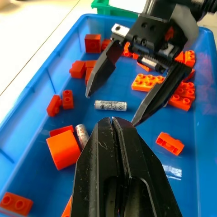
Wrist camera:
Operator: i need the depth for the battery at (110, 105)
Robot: The distance between the lens and the battery at (110, 105) is 9.8 inches.
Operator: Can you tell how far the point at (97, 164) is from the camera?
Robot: The z-distance from the camera to the point at (97, 164) is 2.4 inches.
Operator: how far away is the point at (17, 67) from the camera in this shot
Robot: The distance from the camera to the point at (17, 67) is 12.5 inches.
